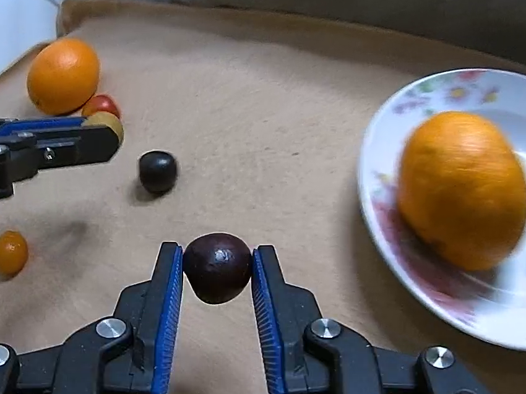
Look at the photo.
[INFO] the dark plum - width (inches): 0.9
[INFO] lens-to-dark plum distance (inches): 4.5
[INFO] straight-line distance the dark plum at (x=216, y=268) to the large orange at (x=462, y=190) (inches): 3.7
